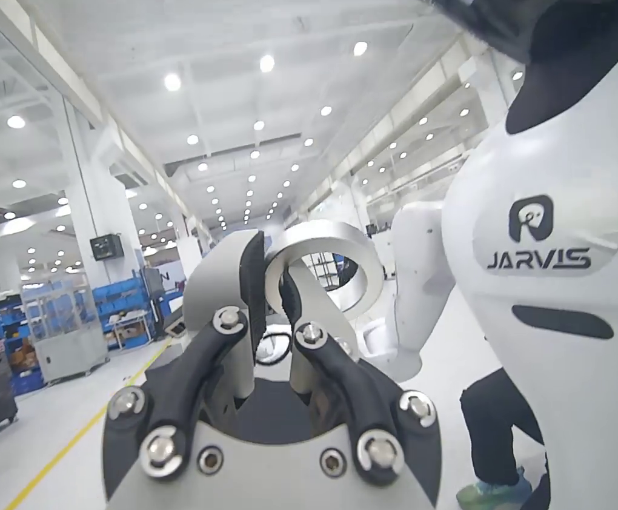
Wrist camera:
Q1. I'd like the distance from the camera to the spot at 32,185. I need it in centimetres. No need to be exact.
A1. 561 centimetres

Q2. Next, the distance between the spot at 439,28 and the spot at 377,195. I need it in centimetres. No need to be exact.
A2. 418 centimetres

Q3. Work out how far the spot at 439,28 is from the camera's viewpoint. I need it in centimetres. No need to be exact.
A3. 605 centimetres

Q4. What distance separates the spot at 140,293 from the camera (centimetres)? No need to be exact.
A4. 618 centimetres

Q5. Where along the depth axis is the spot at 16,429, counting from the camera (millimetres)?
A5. 2920 millimetres

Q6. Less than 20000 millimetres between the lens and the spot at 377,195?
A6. yep

